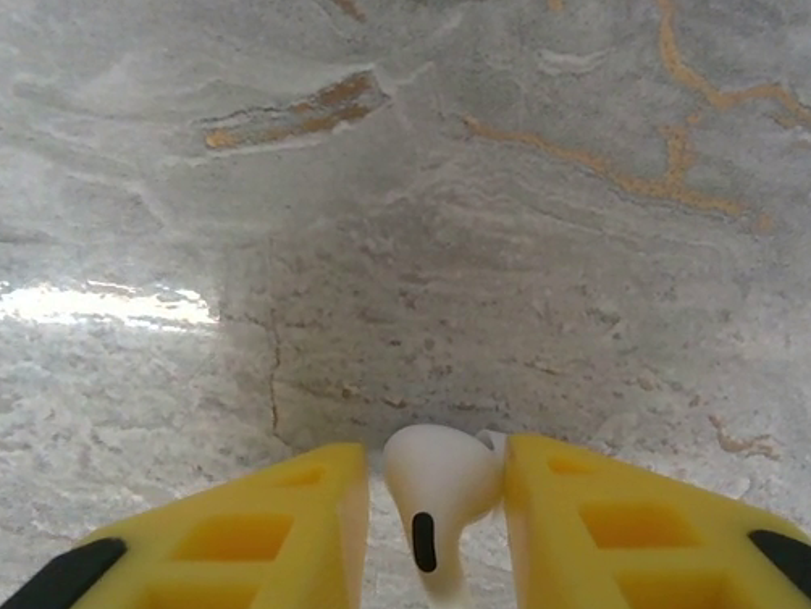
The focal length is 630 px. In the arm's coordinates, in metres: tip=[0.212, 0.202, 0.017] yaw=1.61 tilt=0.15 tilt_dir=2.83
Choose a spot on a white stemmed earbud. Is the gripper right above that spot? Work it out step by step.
White stemmed earbud: pixel (438, 485)
Spot straight below the gripper: (435, 468)
Offset right in the image: about 0.000 m
Offset up in the image: about -0.001 m
Image right, in the arm's axes = (cos(yaw), sin(yaw)) = (cos(1.61), sin(1.61)) = (-0.039, 0.999)
Image up, in the arm's axes = (-sin(yaw), cos(yaw)) = (-0.999, -0.039)
Move = offset right * image right + offset up * image up = 0.000 * (-0.039, 0.999) + (-0.001) * (-0.999, -0.039) = (0.001, 0.000) m
Target = tip + move = (0.212, 0.202) + (0.001, 0.000) = (0.213, 0.202) m
Distance to move = sqrt(0.001^2 + 0.000^2) = 0.001 m
Lined up (within 0.02 m)? 0.001 < 0.02, so yes
